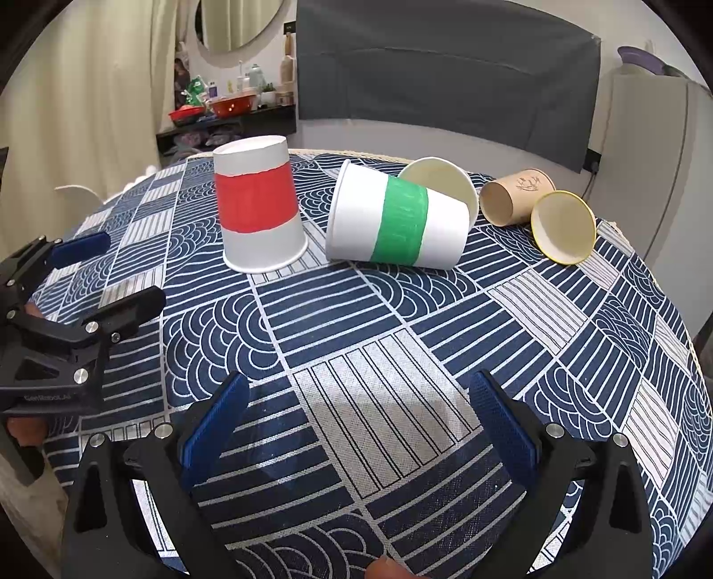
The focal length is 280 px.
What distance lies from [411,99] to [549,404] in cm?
102.2

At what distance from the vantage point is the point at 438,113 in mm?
785

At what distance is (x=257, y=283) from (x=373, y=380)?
0.11 metres

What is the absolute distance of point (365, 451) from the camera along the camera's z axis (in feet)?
0.35

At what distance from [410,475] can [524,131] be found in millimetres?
1057

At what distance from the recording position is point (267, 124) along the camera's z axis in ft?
2.81

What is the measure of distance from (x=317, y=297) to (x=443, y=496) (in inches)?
5.42

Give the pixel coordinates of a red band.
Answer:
[258,209]

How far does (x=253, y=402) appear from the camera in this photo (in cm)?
12.2

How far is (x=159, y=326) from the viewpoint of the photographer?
0.501 feet

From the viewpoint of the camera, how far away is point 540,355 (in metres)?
0.14

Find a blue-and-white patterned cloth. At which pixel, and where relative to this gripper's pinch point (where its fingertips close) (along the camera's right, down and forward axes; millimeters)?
[379,339], offset (13, -12, 26)

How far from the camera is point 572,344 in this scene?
14.9 centimetres

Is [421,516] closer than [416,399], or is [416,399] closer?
[421,516]

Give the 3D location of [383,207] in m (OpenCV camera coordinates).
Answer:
(0.017, -0.055, 0.161)

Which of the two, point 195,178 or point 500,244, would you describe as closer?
point 500,244

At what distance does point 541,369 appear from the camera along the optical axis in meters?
0.14

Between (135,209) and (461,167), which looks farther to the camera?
(461,167)

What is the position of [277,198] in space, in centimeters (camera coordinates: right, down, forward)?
(-5.3, -6.6, 17.3)

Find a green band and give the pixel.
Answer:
(398, 218)
